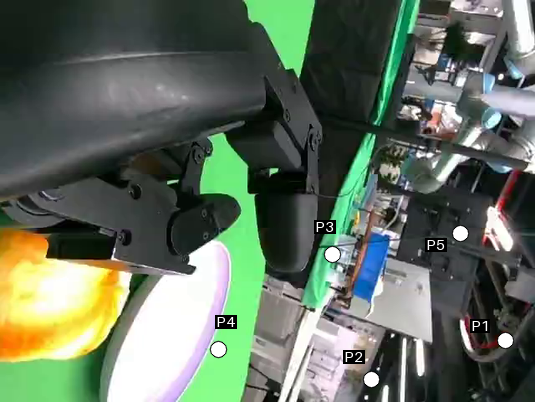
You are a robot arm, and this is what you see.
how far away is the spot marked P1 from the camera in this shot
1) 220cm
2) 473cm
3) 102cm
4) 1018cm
2) 473cm
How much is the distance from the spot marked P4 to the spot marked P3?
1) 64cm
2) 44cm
1) 64cm
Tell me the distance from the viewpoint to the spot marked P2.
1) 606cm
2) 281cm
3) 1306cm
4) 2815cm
1) 606cm
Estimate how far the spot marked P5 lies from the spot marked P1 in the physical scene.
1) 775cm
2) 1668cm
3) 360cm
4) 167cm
3) 360cm
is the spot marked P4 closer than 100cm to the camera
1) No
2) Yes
2) Yes
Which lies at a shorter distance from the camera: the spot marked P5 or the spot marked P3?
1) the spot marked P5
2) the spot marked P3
2) the spot marked P3
